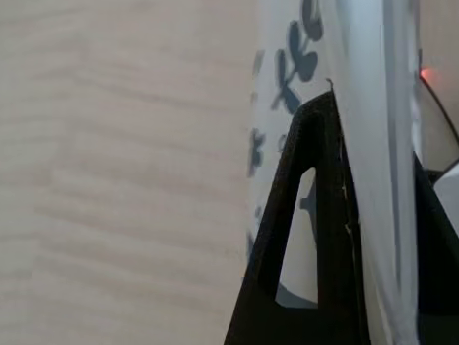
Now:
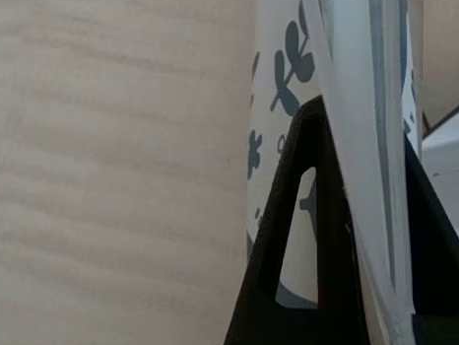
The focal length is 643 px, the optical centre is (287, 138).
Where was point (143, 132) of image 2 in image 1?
[171, 159]
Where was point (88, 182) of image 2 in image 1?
[125, 201]
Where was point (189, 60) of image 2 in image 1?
[210, 97]
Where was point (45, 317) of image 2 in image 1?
[89, 315]
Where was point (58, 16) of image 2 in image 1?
[102, 61]
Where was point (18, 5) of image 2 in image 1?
[69, 52]
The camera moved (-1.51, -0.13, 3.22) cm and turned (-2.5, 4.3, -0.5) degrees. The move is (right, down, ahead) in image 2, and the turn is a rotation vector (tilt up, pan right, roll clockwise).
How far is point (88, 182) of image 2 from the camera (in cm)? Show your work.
Same point in image 1: (125, 201)
Lens distortion: small
Without the rotation = (125, 201) rotated by (2.5, -4.3, 0.5) degrees = (73, 172)
Parallax in x = 73 - 88 = -15 px
Pixels from centre = 73 - 287 = -214 px
Depth = (focal length × move right - pixels from centre × move ahead) / parallax = (643 × (-1.51) - (-214) × 3.22) / (-15) = (-970.93 - (-689.08)) / (-15) = -281.85 / (-15) = 18.8 cm
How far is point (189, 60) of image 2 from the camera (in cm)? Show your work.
Same point in image 1: (210, 97)
Lens distortion: small
Without the rotation = (210, 97) rotated by (2.5, -4.3, 0.5) degrees = (161, 67)
Parallax in x = 161 - 189 = -28 px
Pixels from centre = 161 - 287 = -126 px
Depth = (focal length × move right - pixels from centre × move ahead) / parallax = (643 × (-1.51) - (-126) × 3.22) / (-28) = (-970.93 - (-405.72)) / (-28) = -565.21 / (-28) = 20.2 cm
